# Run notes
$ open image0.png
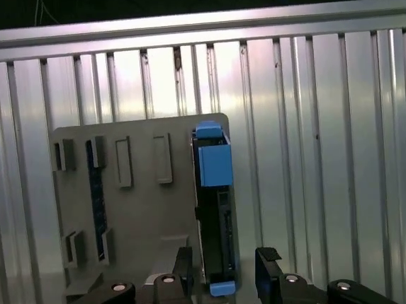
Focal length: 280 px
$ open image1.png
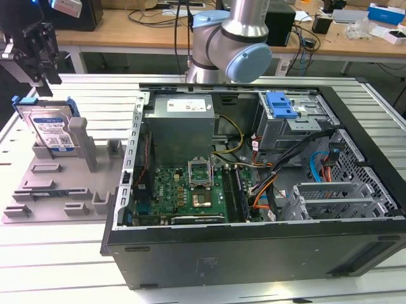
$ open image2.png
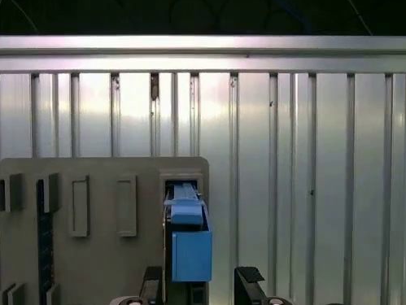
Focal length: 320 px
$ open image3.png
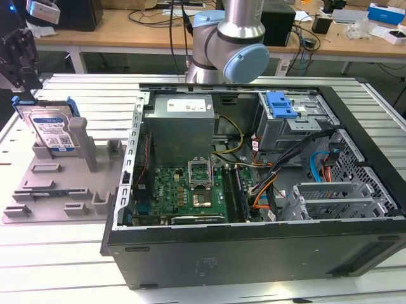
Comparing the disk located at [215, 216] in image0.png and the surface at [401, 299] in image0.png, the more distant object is the surface at [401, 299] in image0.png.
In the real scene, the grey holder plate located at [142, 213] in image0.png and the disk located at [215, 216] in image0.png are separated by 17.2 cm, point to point.
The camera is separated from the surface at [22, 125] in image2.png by 31.1 cm.
